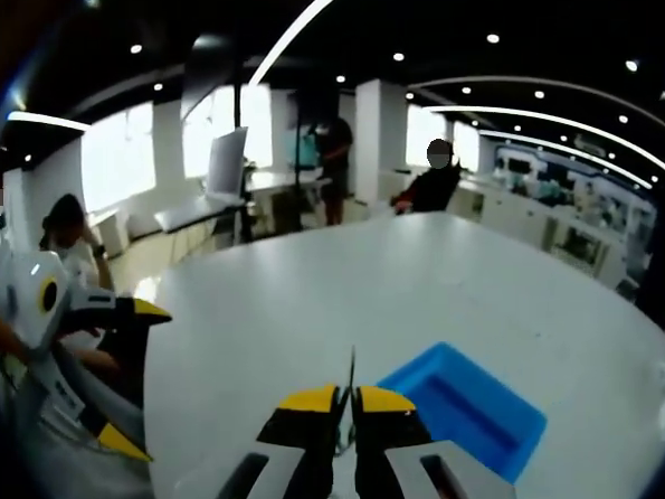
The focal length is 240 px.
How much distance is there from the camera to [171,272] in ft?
1.732

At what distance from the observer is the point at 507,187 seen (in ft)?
12.547

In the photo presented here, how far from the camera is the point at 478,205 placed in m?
3.285

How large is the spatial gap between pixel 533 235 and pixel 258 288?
8.055ft

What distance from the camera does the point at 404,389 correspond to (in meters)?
0.227

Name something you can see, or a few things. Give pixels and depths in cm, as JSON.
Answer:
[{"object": "container", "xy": [467, 415], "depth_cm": 18.8}]

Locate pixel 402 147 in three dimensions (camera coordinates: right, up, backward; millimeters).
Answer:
(1205, 1819, -3770)

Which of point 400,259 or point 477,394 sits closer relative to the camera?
point 477,394

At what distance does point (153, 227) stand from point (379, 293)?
178.29 inches

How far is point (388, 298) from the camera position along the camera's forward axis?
425 millimetres

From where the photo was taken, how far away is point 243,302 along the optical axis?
16.28 inches

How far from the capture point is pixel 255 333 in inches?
13.33

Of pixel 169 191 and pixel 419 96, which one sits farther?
pixel 419 96

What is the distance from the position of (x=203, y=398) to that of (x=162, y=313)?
121 mm

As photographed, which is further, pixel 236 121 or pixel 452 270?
pixel 236 121

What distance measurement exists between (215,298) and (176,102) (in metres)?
4.391

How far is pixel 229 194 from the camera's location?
693mm

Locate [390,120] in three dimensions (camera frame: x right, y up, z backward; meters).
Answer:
(0.920, 2.151, -3.421)
